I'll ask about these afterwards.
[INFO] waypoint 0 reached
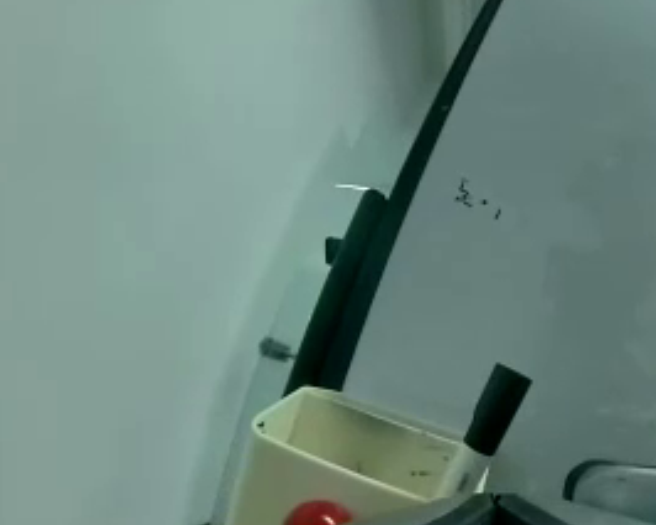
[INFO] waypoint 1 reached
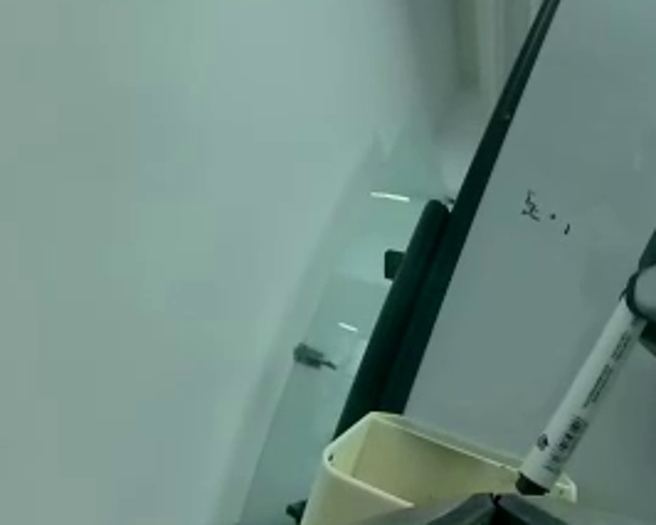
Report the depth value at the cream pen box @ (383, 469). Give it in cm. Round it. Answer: Approx. 20 centimetres.
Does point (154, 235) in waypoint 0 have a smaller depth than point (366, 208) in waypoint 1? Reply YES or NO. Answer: YES.
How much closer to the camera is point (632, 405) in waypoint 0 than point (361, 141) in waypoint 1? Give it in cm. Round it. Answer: 185 centimetres.
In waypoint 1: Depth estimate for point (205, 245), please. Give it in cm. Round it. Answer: Approx. 148 centimetres.
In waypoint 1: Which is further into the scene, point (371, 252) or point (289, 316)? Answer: Point (371, 252).
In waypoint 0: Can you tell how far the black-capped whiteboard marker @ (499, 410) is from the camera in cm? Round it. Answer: Approx. 15 centimetres.
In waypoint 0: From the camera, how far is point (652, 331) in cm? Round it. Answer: Approx. 22 centimetres.
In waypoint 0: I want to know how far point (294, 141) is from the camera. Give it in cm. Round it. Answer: Approx. 195 centimetres.
